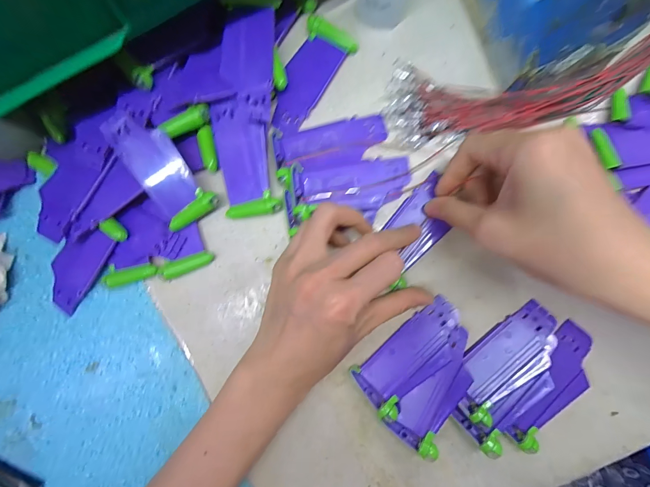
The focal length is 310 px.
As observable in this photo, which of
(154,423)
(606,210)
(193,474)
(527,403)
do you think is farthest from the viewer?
(154,423)

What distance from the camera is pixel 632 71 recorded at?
0.215m

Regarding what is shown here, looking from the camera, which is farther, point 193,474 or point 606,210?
point 193,474

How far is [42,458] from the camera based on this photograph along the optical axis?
24.4 cm

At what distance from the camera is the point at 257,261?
0.805 feet

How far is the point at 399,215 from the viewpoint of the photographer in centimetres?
23.6

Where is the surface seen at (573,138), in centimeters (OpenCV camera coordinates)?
(12.5, -5.3, 15.4)

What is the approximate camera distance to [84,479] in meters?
0.240

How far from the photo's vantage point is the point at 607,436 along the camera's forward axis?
0.213m

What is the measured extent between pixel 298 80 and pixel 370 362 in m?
0.224

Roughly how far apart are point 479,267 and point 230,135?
215 millimetres

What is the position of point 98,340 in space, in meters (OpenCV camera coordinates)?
(-0.182, 0.078, 0.248)

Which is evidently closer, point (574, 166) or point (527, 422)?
point (574, 166)

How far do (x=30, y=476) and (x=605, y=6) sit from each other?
0.496 m

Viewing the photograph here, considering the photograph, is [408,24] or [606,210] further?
[408,24]

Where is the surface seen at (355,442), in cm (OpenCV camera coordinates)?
(2.2, 14.9, 22.9)

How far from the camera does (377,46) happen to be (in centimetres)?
24.4

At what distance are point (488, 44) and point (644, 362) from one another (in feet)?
0.834

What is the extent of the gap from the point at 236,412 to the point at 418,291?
0.146 metres

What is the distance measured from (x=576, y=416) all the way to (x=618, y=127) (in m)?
0.206

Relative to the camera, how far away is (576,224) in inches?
5.81

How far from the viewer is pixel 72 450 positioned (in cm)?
24.4

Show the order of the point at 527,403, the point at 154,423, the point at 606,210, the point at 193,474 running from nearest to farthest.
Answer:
the point at 606,210 → the point at 193,474 → the point at 527,403 → the point at 154,423
